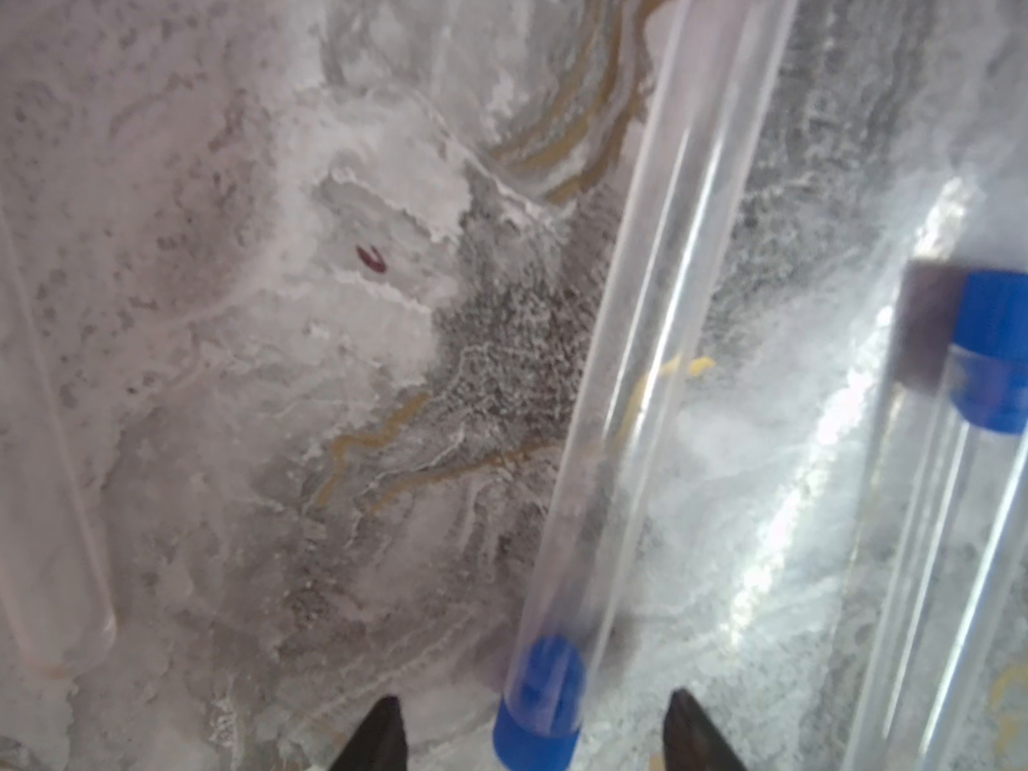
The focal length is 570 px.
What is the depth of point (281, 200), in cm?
8.6
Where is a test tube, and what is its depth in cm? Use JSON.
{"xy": [1025, 317], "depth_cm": 7.4}
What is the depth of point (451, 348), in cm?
9.1
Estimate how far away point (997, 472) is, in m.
0.094
